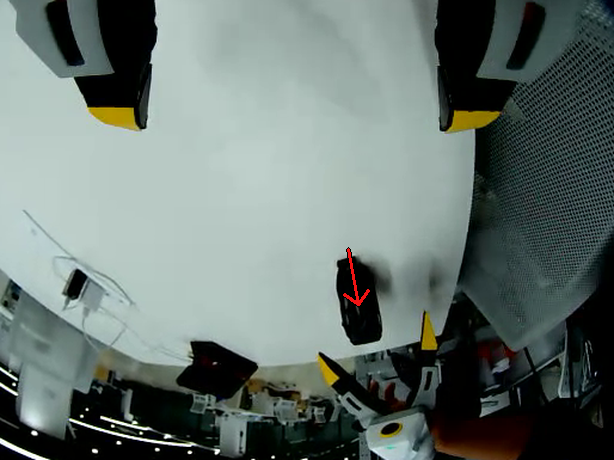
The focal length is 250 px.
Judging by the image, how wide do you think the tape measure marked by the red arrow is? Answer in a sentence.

It's about 5.0 cm across.

